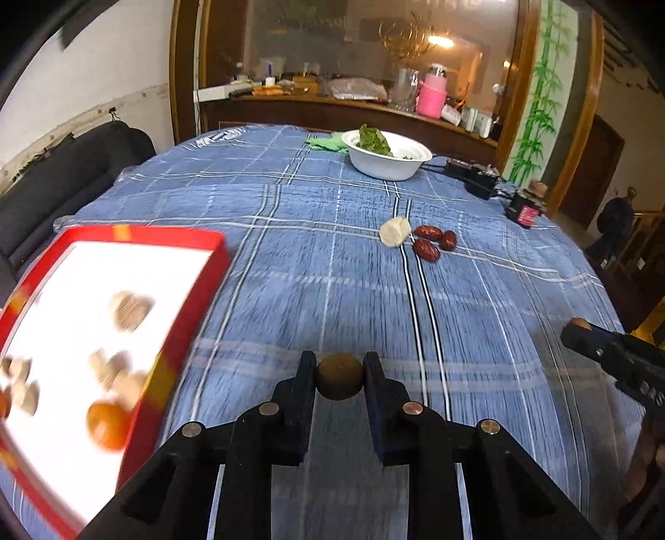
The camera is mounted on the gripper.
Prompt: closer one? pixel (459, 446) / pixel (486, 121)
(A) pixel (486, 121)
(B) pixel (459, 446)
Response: B

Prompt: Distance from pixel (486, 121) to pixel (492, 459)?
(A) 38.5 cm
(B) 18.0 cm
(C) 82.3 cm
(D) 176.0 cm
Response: C

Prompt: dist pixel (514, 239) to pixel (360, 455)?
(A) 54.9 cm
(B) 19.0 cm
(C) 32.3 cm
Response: C

